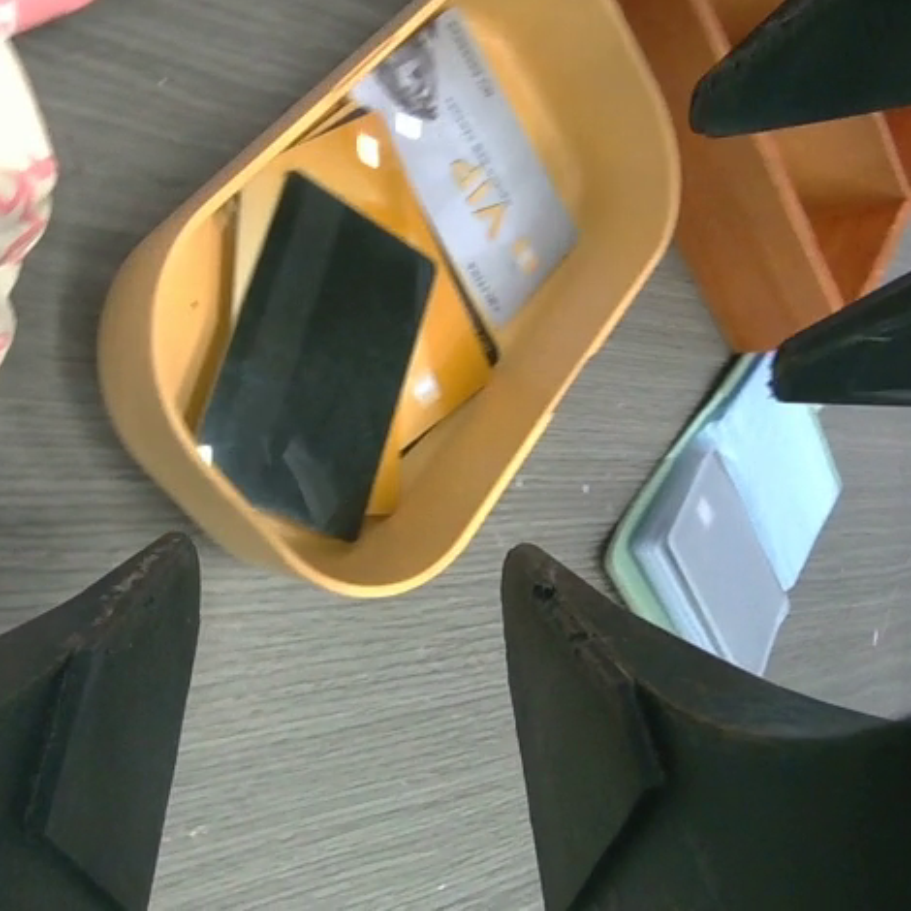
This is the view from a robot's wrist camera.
The arm sets a ruler down so it separates the pale grey credit card seen at [483, 185] from the black credit card seen at [316, 357]. Which side of the ruler is the black credit card seen at [316, 357] on in the image, right or left?
=> left
To centre the black credit card seen at [316, 357] in the frame, would a left or right pan of the camera help?
=> left
